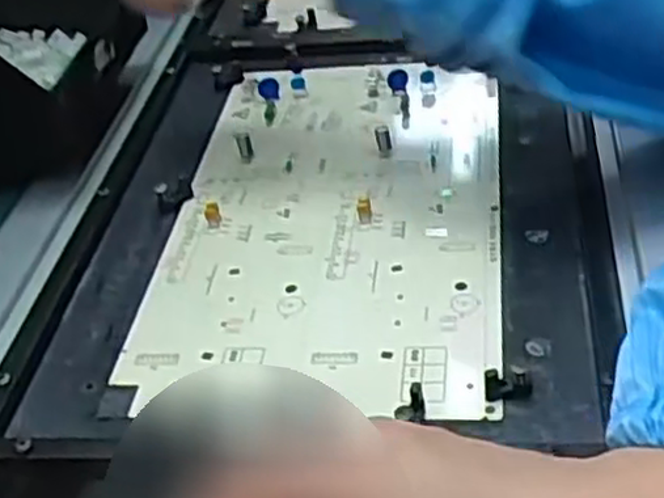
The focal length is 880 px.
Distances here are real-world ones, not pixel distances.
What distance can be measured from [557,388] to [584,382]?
0.039ft

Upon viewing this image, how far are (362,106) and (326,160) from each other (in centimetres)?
5.9

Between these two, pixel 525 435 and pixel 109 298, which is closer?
pixel 525 435

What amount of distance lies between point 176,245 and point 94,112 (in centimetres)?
11.1

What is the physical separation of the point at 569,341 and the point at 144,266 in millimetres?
218

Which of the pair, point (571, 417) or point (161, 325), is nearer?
point (571, 417)

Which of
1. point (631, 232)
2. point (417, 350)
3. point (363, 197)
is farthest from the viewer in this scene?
point (363, 197)

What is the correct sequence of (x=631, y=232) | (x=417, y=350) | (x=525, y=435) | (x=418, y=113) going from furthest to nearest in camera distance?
(x=418, y=113)
(x=631, y=232)
(x=417, y=350)
(x=525, y=435)

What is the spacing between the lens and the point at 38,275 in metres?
0.436

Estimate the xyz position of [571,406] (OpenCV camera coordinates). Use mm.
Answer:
(97, 64, 352)

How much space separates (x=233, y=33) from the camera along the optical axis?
606 mm

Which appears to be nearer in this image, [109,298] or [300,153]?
[109,298]

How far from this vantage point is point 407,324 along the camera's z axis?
1.310 ft

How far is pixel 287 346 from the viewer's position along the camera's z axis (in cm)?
40.0

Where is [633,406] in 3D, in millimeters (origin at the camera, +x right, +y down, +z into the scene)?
(91, 48, 262)

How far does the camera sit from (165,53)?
0.607 m

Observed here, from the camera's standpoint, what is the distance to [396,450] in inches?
9.38

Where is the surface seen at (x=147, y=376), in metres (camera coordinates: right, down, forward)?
(-0.082, 0.057, 0.395)

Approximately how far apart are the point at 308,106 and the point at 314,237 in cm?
13.1

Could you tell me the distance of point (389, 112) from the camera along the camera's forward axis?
20.62 inches

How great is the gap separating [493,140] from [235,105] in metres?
0.170

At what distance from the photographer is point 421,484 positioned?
0.230 m

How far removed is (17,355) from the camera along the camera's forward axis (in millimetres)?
399
